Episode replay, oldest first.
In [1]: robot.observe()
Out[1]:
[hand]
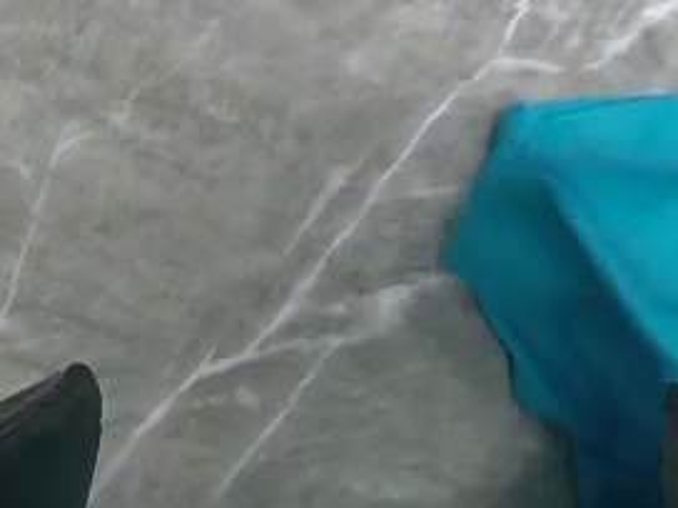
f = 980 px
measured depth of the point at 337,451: 30.9 cm
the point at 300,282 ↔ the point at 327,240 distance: 1.6 cm
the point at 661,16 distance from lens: 37.2 cm
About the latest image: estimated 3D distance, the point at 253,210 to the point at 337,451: 8.1 cm
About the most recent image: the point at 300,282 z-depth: 30.4 cm
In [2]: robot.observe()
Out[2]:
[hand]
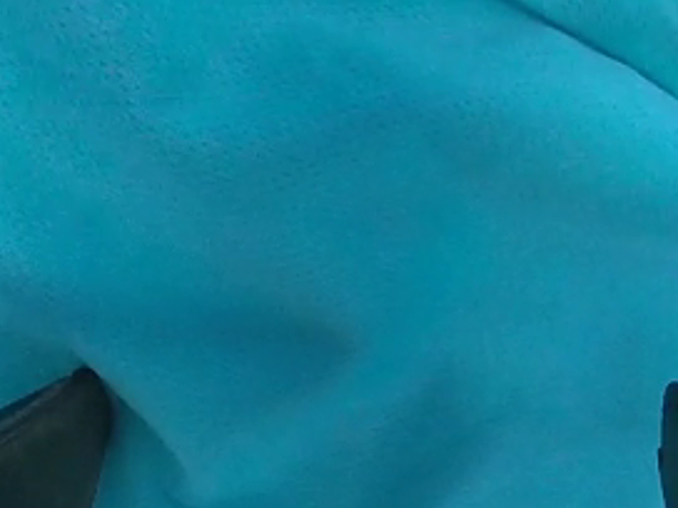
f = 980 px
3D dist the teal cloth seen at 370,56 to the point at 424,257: 3.2 cm
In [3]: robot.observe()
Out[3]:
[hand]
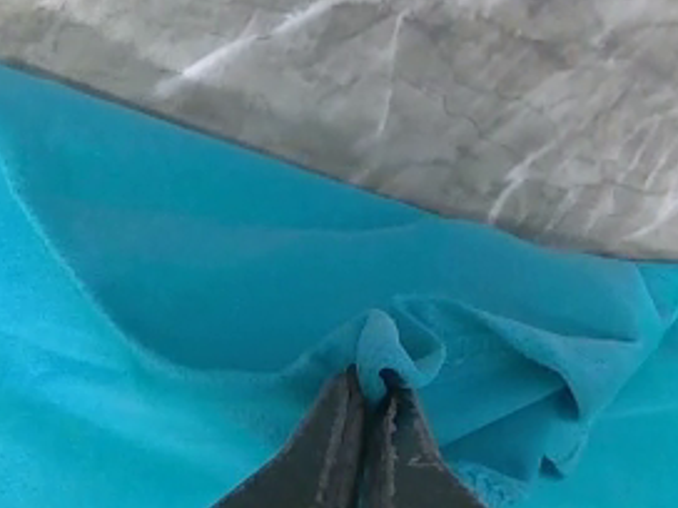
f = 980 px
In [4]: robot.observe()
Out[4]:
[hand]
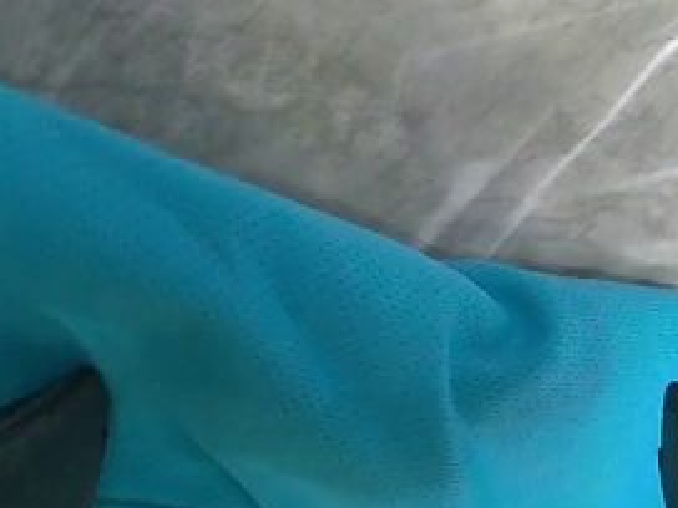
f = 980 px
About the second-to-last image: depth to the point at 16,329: 22.2 cm
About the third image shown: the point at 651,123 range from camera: 23.5 cm
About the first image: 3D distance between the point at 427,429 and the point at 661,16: 18.5 cm
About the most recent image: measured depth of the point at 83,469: 14.5 cm
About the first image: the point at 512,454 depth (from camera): 33.9 cm
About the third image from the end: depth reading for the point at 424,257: 15.4 cm
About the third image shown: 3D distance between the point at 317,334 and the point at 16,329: 6.7 cm
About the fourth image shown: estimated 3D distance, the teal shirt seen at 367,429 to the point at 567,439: 4.6 cm
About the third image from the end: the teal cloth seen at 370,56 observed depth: 14.5 cm
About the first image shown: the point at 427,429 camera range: 32.4 cm
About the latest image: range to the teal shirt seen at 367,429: 16.1 cm
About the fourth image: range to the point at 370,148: 15.3 cm
